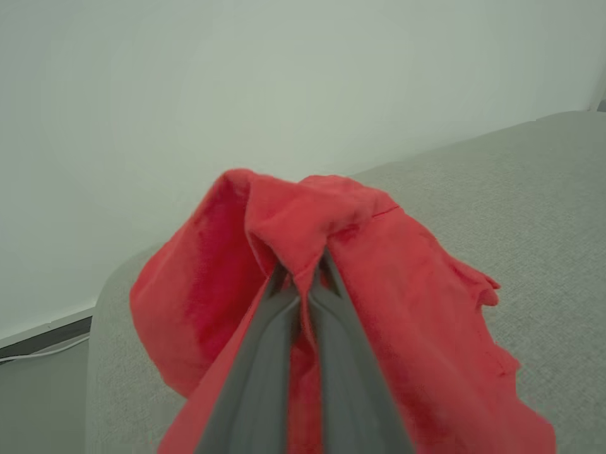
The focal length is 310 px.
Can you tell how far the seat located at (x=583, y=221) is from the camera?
28.8cm
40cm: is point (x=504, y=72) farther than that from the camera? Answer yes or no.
yes
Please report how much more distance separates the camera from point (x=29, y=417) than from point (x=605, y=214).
22.4cm
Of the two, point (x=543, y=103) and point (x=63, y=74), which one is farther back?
point (x=543, y=103)
